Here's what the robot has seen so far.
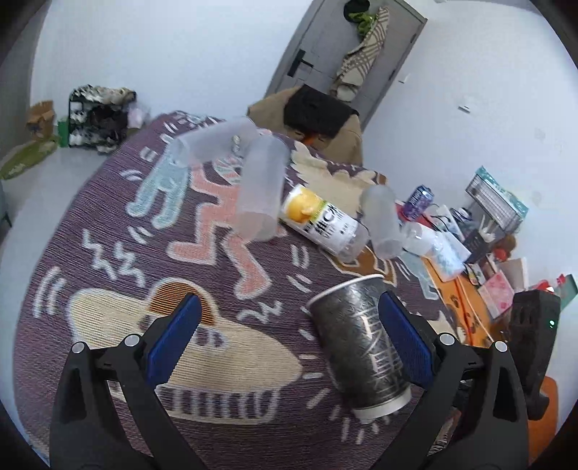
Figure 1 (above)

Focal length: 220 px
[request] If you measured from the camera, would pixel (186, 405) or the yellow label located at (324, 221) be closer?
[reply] Pixel (186, 405).
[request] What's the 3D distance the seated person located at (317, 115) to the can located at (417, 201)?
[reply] 0.613 meters.
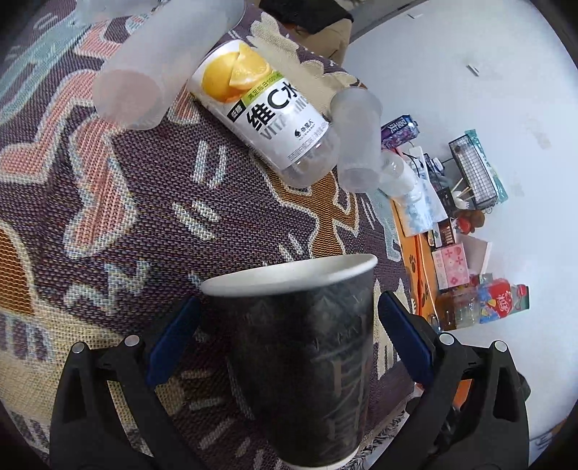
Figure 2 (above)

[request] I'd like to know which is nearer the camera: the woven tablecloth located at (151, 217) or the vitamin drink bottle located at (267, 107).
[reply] The woven tablecloth.
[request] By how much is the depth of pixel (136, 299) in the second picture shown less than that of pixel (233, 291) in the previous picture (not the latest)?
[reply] 0.134 meters.
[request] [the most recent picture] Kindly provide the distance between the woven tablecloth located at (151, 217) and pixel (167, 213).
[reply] 0.011 meters.
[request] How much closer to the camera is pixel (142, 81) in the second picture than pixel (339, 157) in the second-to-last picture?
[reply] 0.828 meters.
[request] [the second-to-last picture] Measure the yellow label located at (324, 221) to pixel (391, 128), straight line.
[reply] 1.540 meters.
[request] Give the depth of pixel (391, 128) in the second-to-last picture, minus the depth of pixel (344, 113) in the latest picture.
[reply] 1.152 meters.
